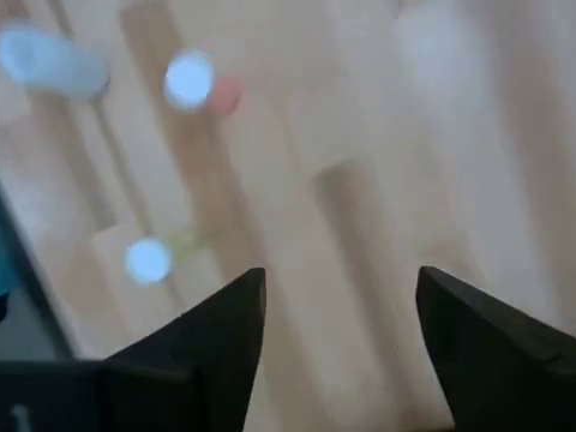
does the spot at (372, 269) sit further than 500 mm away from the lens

no

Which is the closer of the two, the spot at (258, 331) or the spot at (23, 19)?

spot at (258, 331)

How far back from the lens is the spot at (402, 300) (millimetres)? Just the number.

272

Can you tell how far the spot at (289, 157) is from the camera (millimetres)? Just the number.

268

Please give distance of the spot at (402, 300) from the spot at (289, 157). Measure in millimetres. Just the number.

129

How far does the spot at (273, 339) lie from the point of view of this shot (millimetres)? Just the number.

293

